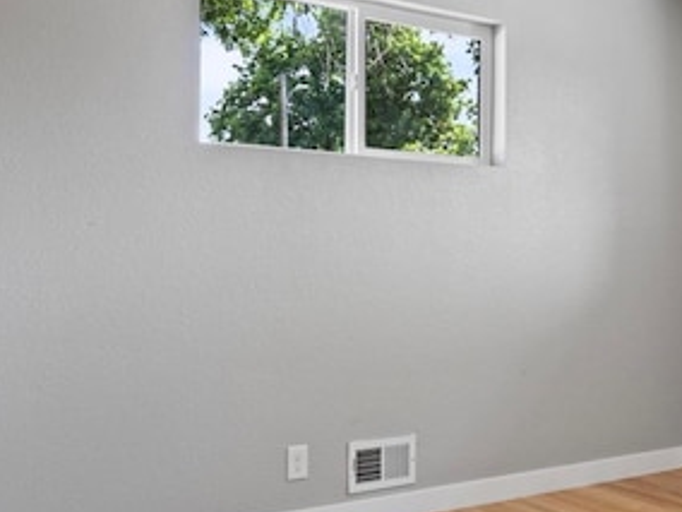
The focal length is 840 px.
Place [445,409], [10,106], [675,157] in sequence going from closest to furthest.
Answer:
[10,106], [445,409], [675,157]

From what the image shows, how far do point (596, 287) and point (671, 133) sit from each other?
97cm

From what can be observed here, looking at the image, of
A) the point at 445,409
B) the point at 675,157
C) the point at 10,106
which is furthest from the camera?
the point at 675,157

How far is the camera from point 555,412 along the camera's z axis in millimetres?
3852

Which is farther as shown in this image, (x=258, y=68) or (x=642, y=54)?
(x=642, y=54)

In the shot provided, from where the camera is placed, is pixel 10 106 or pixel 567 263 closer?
pixel 10 106

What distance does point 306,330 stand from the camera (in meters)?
3.34

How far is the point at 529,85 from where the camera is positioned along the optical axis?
12.7 ft

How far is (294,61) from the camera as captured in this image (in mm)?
3468

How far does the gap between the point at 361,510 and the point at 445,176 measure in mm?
1441

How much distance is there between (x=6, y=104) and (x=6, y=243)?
45 centimetres

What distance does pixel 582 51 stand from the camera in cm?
400

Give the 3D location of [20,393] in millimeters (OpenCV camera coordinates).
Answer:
(-1008, 445, 2914)

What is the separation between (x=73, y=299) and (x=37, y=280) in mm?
124

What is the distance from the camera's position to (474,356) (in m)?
3.66

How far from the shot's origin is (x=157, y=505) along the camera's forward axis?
307cm

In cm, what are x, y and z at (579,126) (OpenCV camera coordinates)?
(117, -64, 399)

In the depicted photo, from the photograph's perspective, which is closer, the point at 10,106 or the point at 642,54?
the point at 10,106

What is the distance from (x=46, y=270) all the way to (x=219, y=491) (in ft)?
3.22

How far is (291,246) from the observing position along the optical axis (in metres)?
3.33

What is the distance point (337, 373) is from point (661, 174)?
6.83ft

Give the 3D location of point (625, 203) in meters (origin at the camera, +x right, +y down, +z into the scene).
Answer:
(1.45, -0.27, 4.10)

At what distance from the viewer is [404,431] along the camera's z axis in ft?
11.5
